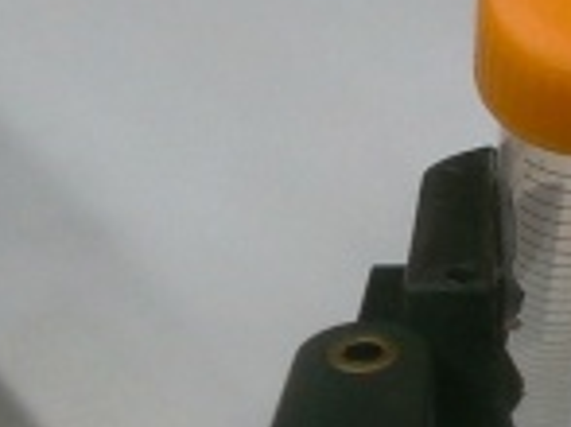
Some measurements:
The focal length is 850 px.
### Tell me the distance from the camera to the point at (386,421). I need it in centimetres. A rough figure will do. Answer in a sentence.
In camera coordinates, the point at (386,421) has a depth of 6 cm.

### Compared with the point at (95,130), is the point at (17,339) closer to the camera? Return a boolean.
true

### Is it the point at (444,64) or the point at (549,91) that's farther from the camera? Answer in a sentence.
Of the two, the point at (444,64) and the point at (549,91), the farther is the point at (444,64).

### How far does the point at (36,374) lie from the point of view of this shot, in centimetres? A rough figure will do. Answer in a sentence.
Measured from the camera, the point at (36,374) is 27 cm away.

